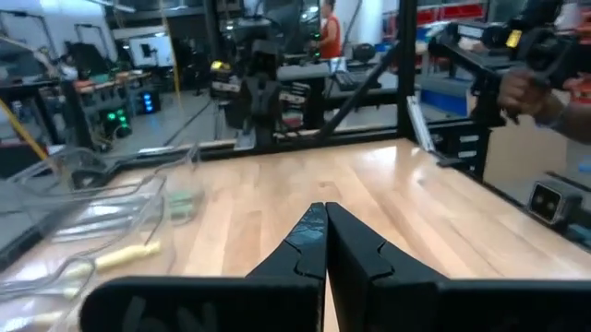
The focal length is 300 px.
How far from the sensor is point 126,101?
379.4 cm

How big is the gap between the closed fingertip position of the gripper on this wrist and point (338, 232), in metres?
0.026

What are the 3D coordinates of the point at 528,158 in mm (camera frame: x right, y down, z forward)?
(1288, -62, 1652)

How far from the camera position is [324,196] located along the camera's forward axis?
20.39 inches

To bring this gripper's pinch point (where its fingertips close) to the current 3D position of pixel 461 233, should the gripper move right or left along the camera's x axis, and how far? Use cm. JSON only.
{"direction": "right", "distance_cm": 20.3}

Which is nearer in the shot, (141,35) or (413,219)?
(413,219)

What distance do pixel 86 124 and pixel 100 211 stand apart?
140.58 inches

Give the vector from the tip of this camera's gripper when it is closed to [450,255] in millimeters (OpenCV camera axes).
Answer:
(170, 84, 243)

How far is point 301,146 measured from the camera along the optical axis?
2.498ft

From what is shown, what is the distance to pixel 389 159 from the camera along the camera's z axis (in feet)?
2.110

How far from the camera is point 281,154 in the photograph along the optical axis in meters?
0.733

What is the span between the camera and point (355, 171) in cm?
60.4

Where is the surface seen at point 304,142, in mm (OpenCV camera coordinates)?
(16, -68, 759)

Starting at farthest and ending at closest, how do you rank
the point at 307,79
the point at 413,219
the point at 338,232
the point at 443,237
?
the point at 307,79, the point at 413,219, the point at 443,237, the point at 338,232

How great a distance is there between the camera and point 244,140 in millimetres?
782

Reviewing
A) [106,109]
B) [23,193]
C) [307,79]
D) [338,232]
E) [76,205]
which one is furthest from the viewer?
[106,109]

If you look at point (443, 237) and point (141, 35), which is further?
point (141, 35)

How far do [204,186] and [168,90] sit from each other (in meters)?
3.970

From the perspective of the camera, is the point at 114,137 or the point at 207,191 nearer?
the point at 207,191

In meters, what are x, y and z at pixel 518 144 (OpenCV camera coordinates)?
(1.212, -0.137, 1.628)

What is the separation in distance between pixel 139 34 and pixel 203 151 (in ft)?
12.868

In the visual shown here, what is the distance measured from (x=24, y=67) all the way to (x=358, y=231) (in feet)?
14.472

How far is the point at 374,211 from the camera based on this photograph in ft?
1.505

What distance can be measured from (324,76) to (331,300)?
3.152 feet

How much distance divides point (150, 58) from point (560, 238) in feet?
14.792

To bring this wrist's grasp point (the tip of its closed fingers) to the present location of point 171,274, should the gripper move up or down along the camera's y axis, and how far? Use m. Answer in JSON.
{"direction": "down", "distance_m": 0.112}

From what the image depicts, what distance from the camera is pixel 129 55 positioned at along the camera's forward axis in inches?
153.04
